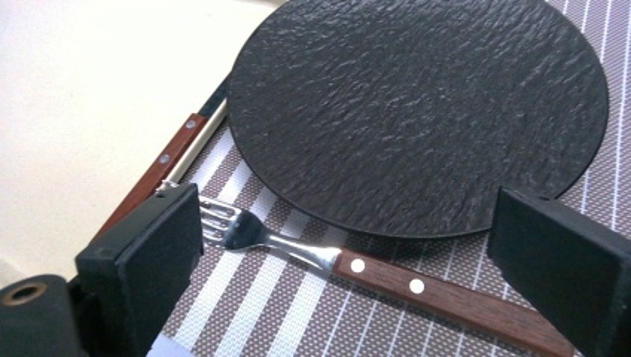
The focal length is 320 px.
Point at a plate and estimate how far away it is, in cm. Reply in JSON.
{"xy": [420, 112], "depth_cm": 18.9}
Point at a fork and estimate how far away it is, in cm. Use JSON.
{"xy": [372, 271], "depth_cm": 14.7}
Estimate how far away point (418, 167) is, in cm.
16.9
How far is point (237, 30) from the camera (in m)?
0.261
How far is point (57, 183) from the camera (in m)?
0.209
